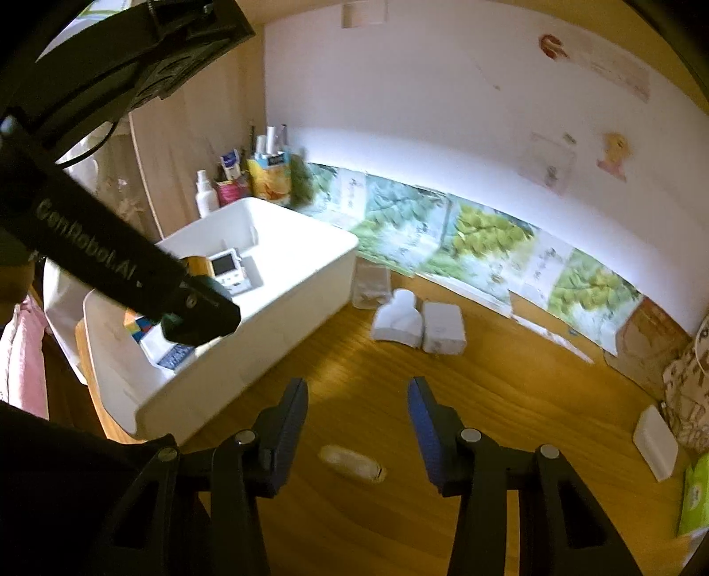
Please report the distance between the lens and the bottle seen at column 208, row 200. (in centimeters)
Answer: I'd estimate 42 cm.
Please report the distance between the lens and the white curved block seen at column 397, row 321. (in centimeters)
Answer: I'd estimate 30 cm.
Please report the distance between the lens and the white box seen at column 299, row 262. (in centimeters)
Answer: I'd estimate 39 cm.
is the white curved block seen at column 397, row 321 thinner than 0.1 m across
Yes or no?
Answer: Yes.
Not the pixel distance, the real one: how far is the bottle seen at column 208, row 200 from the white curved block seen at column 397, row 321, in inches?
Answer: The distance is about 16 in.
